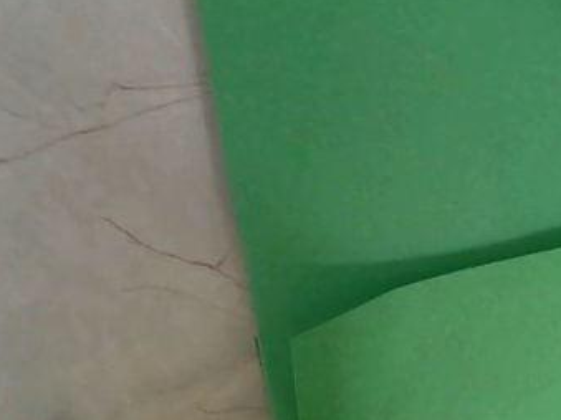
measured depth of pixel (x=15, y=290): 9 centimetres.
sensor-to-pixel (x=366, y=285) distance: 10 centimetres.
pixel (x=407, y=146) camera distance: 10 centimetres.
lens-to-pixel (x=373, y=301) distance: 10 centimetres.
